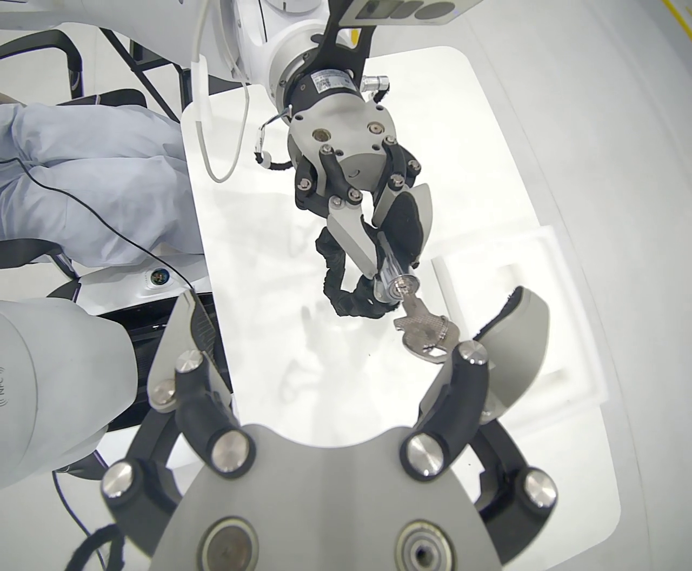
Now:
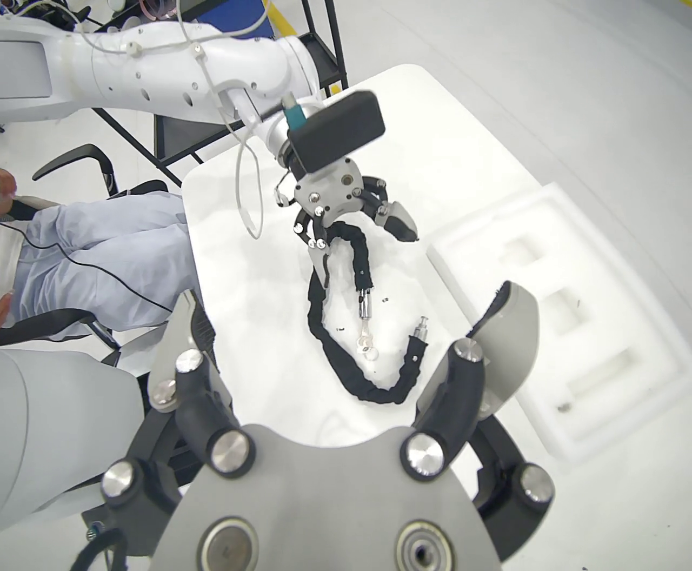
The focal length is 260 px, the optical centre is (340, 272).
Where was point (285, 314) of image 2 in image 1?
[293, 291]
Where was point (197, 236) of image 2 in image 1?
[200, 187]
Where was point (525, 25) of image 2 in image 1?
[553, 19]
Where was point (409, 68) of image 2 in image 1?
[452, 55]
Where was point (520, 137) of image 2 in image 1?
[516, 138]
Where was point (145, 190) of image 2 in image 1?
[120, 100]
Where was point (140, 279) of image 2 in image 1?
[118, 215]
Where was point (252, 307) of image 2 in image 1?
[260, 278]
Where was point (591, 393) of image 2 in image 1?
[527, 395]
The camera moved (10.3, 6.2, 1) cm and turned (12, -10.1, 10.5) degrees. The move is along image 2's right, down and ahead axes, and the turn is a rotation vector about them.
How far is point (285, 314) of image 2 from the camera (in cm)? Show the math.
Same point in image 1: (293, 291)
Lens distortion: small
Without the rotation = (293, 291) rotated by (-12, 10.1, -10.5) degrees = (348, 351)
Disparity in x = 348 - 285 = 63 px
Pixels from centre = 348 - 340 = 8 px
Depth = (focal length * move right - pixels from centre * move ahead) / disparity = (260 * 10.3 - 8 * 1) / 63 = (2678 - 8) / 63 = 2670 / 63 = 42.4 cm
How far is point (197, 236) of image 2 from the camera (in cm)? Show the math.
Same point in image 1: (200, 187)
Lens distortion: small
Without the rotation = (200, 187) rotated by (-12, 10.1, -10.5) degrees = (251, 268)
Disparity in x = 251 - 197 = 54 px
Pixels from centre = 251 - 340 = -89 px
Depth = (focal length * move right - pixels from centre * move ahead) / disparity = (260 * 10.3 - (-89) * 1) / 54 = (2678 - (-89)) / 54 = 2767 / 54 = 51.2 cm
